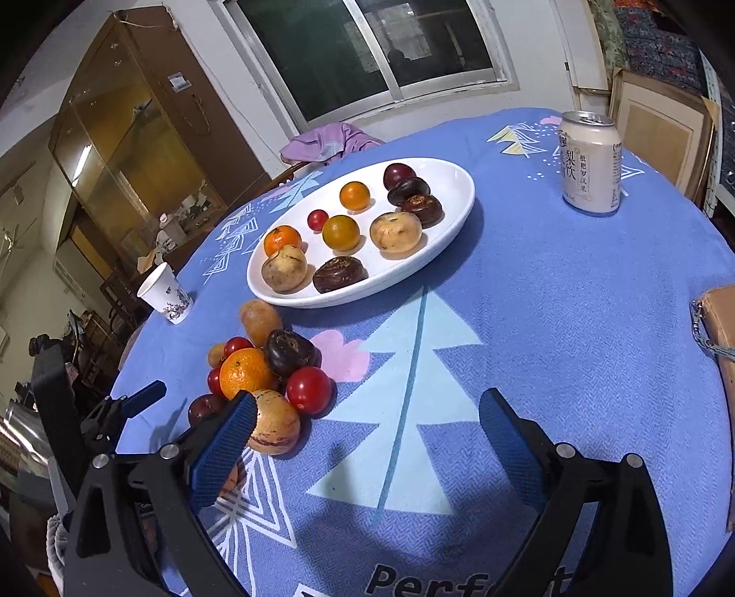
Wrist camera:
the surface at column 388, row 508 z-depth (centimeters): 12.5
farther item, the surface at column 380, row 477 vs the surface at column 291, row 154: surface at column 291, row 154
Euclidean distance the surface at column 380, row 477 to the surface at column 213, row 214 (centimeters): 135.6
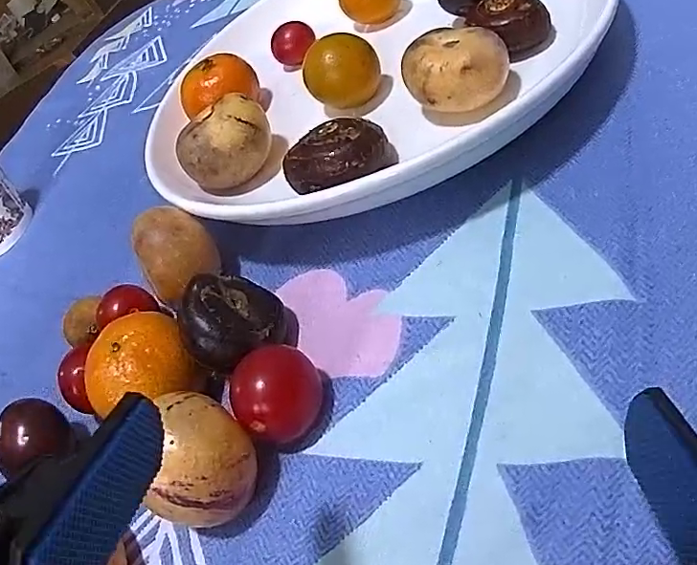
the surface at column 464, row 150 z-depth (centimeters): 18.9
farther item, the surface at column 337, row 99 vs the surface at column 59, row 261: surface at column 59, row 261
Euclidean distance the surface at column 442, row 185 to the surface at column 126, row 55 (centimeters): 46.7
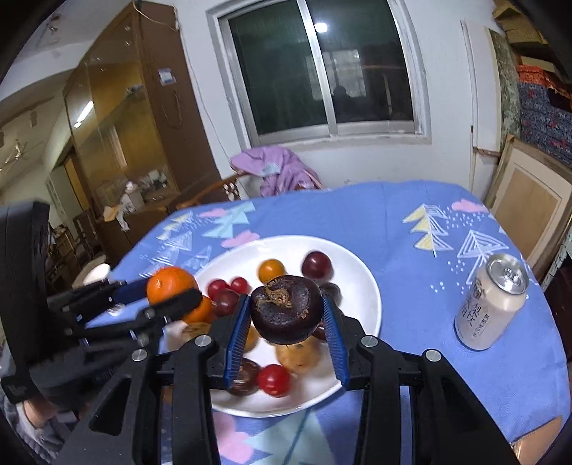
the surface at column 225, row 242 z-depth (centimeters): 43.5
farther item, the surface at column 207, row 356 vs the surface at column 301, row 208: surface at column 301, row 208
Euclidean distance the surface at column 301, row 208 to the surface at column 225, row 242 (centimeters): 17.5
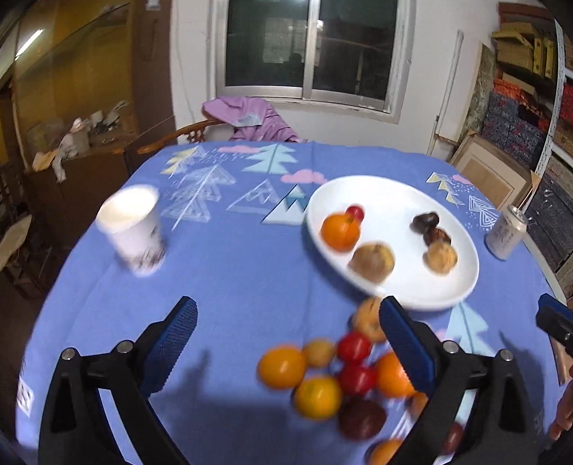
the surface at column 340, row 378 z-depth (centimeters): 15.1
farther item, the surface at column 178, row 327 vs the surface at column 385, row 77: surface at column 385, row 77
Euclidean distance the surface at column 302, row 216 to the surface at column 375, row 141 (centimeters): 124.8
